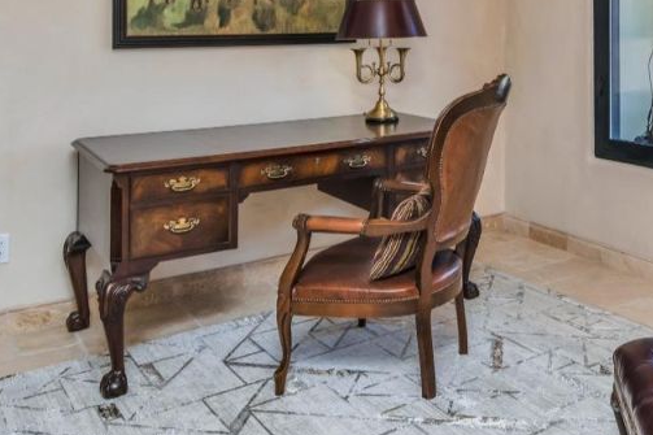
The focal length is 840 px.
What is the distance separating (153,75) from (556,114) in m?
2.15

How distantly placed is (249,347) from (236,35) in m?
1.51

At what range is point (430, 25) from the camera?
466cm

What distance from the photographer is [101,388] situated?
3.12 m

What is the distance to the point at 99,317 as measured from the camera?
13.0 ft

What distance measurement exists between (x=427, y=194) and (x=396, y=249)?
0.22 m

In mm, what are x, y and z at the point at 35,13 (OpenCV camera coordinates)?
(-1158, -834, 3738)

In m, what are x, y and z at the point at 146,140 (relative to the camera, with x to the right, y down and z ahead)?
(-0.72, -0.31, 3.67)

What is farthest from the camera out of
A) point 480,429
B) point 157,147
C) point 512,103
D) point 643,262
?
point 512,103

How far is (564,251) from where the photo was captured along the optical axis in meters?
4.66

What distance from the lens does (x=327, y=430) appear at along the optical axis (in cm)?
273

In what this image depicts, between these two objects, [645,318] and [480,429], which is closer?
[480,429]

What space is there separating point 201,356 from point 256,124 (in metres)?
1.24

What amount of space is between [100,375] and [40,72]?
1.32 meters

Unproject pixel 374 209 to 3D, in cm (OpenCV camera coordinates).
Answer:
(21, -3, 360)

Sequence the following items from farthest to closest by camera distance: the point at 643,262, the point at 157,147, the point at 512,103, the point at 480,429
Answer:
the point at 512,103
the point at 643,262
the point at 157,147
the point at 480,429

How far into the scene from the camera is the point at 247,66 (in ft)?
13.7

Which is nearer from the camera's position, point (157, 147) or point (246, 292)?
point (157, 147)

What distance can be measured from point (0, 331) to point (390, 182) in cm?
174

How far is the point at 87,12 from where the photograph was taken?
383 centimetres

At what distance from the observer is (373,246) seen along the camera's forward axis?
3.39 m

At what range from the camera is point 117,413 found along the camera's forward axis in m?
2.97

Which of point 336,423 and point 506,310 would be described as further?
point 506,310
